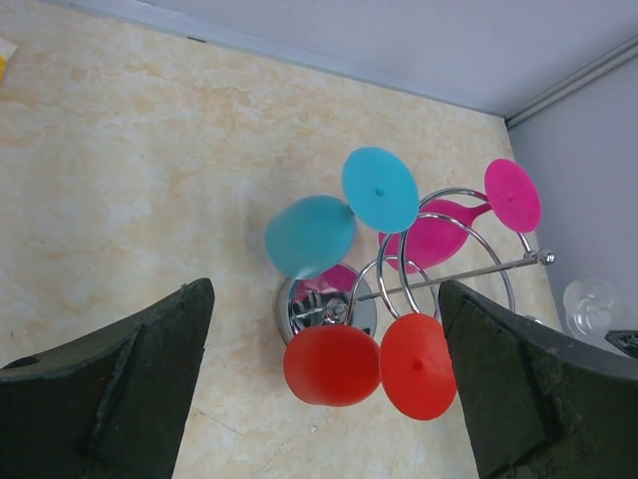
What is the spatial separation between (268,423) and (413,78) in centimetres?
64.9

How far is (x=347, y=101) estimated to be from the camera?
2.168 ft

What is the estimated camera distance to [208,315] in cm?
14.8

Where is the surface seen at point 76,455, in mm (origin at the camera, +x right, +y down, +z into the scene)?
(-46, 40, 72)

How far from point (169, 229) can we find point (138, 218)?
0.120ft

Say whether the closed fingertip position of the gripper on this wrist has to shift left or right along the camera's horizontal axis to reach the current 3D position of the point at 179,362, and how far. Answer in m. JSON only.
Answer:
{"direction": "left", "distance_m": 0.045}

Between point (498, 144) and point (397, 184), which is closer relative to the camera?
point (397, 184)

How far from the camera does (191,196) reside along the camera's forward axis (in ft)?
1.579

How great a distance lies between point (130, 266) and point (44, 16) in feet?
1.030

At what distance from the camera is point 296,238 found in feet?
1.247

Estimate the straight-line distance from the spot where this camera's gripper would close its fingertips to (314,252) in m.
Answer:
0.230

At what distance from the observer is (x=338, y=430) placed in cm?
49.3

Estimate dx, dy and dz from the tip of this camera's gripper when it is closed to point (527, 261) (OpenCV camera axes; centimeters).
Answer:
(15.5, -0.2, 14.8)

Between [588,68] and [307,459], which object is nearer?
[307,459]

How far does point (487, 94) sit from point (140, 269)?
774mm

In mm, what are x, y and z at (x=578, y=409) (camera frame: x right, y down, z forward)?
(44, 30, 67)

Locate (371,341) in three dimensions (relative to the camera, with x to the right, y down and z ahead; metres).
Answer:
(0.044, 0.095, 0.365)

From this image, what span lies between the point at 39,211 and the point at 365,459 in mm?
478

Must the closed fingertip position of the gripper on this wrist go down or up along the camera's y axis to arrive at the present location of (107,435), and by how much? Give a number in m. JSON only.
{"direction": "down", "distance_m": 0.021}

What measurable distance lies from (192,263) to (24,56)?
29.5cm

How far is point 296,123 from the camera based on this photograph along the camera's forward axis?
1.949ft

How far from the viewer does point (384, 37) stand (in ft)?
2.076

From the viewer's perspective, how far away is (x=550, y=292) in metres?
0.806

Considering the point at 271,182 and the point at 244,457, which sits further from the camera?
the point at 271,182

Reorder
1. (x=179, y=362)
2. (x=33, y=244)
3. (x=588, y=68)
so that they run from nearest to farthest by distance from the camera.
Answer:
(x=179, y=362) < (x=33, y=244) < (x=588, y=68)

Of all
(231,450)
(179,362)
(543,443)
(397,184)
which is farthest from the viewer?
(231,450)

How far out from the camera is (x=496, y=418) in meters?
0.100
